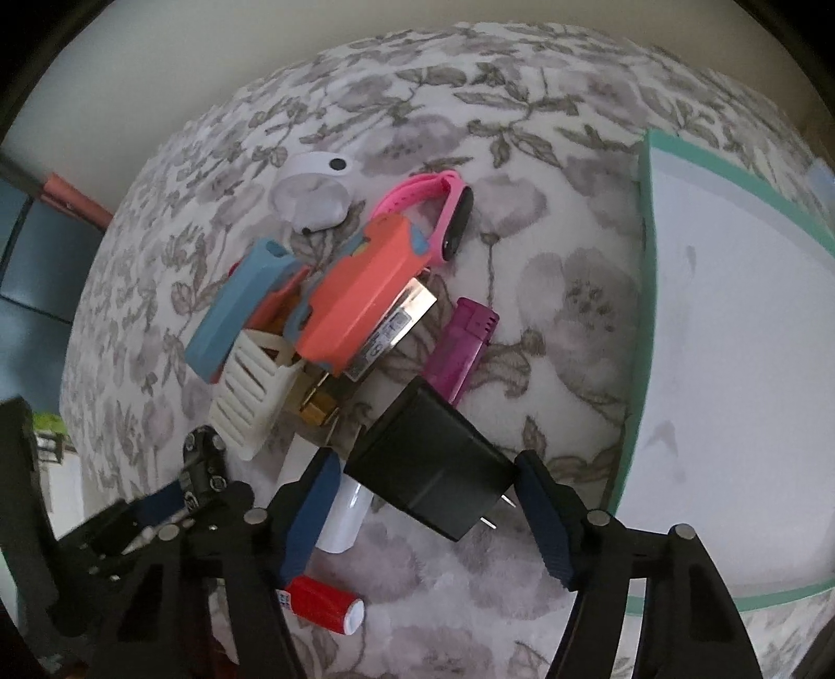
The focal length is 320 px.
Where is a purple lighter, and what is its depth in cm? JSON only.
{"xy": [462, 345], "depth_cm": 13.7}
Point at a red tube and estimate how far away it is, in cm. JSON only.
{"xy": [324, 601], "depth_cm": 12.2}
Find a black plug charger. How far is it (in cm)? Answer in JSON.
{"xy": [433, 470], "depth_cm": 10.4}
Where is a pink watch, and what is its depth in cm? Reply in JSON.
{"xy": [418, 194], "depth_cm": 16.1}
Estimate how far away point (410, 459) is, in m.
0.10
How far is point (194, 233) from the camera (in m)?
0.24
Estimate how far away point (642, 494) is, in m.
0.11
